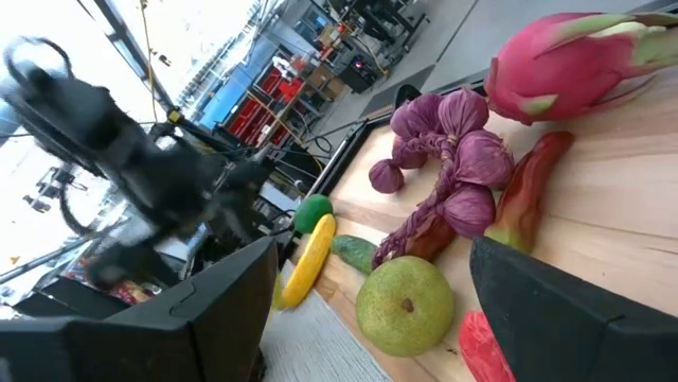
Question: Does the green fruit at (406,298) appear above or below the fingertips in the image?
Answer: below

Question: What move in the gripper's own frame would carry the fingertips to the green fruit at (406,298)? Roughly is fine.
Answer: 39 mm to the right, 116 mm down, 124 mm forward

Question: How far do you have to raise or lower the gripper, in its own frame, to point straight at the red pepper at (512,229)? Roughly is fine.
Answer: 61 mm down

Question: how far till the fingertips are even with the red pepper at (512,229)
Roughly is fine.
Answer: 133 mm

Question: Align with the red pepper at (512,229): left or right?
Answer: right

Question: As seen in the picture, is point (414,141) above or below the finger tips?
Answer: above

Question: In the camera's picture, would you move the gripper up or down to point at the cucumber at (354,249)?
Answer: down

